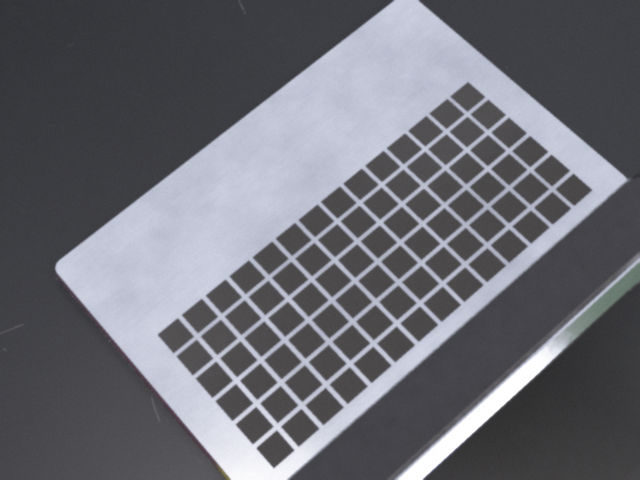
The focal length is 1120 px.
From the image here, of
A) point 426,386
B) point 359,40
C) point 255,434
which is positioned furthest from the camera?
point 359,40

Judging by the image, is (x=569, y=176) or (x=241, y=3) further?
(x=241, y=3)

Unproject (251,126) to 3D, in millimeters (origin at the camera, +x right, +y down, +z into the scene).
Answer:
(-45, -75, 741)

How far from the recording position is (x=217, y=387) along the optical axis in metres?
0.665

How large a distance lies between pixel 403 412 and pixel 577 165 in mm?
233

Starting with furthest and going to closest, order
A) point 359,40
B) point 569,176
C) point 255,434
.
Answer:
point 359,40, point 569,176, point 255,434

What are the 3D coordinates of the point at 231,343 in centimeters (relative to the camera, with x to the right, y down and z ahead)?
(-5.4, 6.3, 67.7)

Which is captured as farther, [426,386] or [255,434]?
[255,434]

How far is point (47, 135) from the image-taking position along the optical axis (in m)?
0.764

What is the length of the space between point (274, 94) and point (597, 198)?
223 mm

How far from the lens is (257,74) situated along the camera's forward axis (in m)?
0.772

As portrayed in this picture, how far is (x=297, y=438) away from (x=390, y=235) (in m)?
0.141

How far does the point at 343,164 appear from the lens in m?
0.723

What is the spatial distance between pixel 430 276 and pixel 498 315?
0.271 ft

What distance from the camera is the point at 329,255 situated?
2.286 feet

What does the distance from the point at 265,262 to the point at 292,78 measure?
138 millimetres

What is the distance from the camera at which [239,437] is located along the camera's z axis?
25.67 inches

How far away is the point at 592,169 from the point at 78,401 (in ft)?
1.155

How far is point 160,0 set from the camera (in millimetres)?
805

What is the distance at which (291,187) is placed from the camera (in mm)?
719

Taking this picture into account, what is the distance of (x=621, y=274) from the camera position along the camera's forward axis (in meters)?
0.490

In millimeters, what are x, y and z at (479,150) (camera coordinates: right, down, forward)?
(103, -58, 719)

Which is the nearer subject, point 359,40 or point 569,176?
point 569,176
